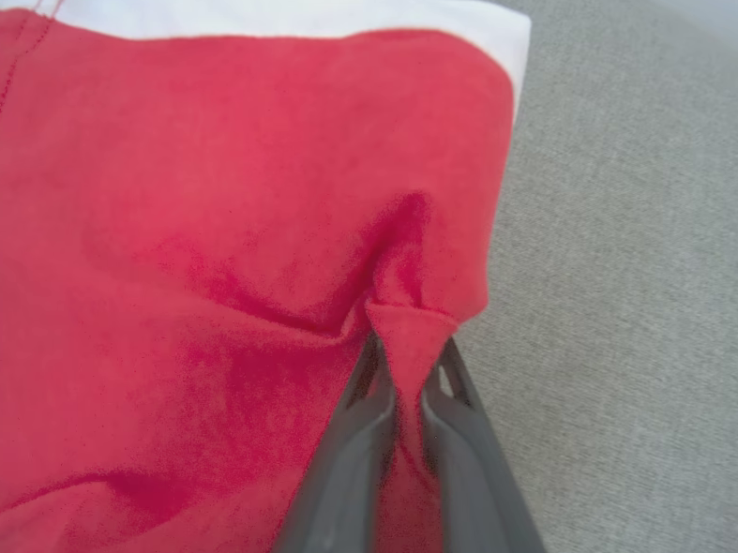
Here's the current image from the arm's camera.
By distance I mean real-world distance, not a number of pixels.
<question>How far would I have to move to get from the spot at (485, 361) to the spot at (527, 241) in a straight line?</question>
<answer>5.4cm.</answer>
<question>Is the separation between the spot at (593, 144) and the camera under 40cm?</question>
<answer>Yes.</answer>
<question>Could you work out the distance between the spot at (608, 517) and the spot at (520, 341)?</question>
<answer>7.9cm.</answer>
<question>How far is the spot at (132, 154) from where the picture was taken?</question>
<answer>17.0cm.</answer>
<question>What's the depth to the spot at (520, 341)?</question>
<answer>17.9cm.</answer>
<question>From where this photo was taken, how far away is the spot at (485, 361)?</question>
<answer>17.6cm.</answer>
